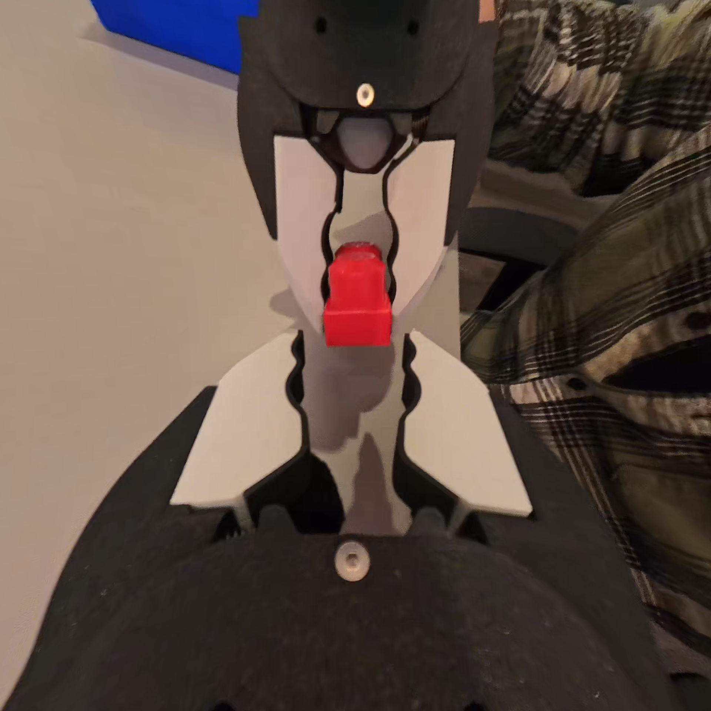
the blue plastic bin at pixel 173,34 depth:
0.326 meters
measured depth of the pale grey tabletop at pixel 115,215:
0.267 meters
the point at 627,626 z-depth:
0.046 meters
the point at 702,191 or the point at 106,284 in front:
the point at 702,191
farther item, the point at 465,138 vs the point at 630,77:
the point at 630,77
depth to the point at 588,140:
0.270 meters
viewer distance to the point at 414,647:
0.041 meters
